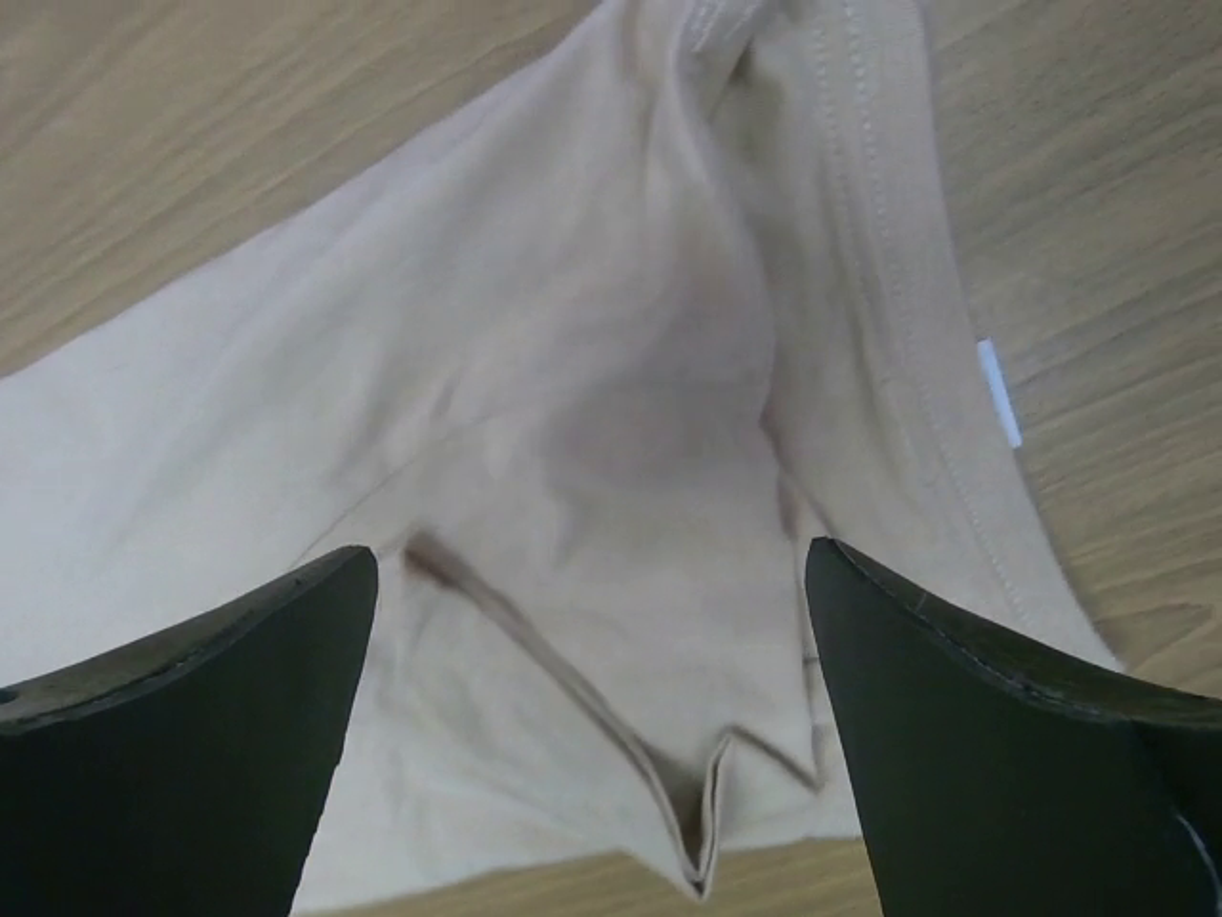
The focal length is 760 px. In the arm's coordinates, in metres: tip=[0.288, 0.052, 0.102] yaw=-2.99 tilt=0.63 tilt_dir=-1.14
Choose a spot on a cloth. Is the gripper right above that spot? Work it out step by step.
Cloth: pixel (625, 339)
Going straight down, the gripper lands at: (645, 465)
Gap right in the image ~ -0.005 m
Gap up in the image ~ 0.036 m
Image right, in the arm's axes = (cos(yaw), sin(yaw)) = (cos(-2.99), sin(-2.99)) = (-0.989, -0.151)
Image up, in the arm's axes = (-sin(yaw), cos(yaw)) = (0.151, -0.989)
Move = gap right * image right + gap up * image up = -0.005 * (-0.989, -0.151) + 0.036 * (0.151, -0.989) = (0.010, -0.035) m
New position = tip + move = (0.288, 0.052) + (0.010, -0.035) = (0.298, 0.017) m
Length of the move = sqrt(0.010**2 + (-0.035)**2) = 0.036 m
Lined up (within 0.02 m)? 0.036 >= 0.02, so no
